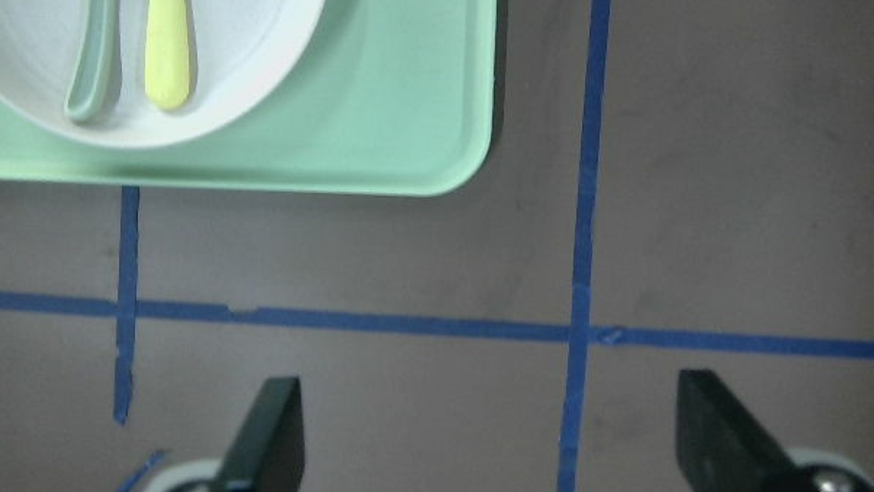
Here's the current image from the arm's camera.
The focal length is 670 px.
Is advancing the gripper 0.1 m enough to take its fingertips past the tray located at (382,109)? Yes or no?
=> No
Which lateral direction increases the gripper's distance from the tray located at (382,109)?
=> right
